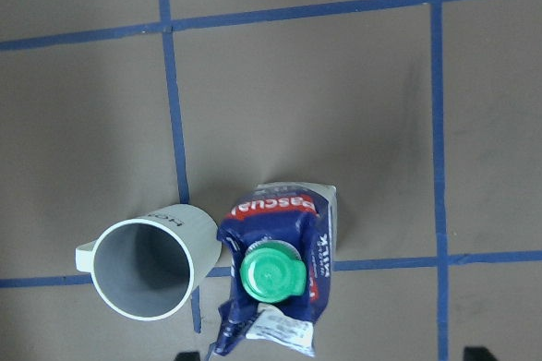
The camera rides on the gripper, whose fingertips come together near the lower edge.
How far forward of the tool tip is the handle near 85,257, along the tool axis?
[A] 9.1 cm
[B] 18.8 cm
B
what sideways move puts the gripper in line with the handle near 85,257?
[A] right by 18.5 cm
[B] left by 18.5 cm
B
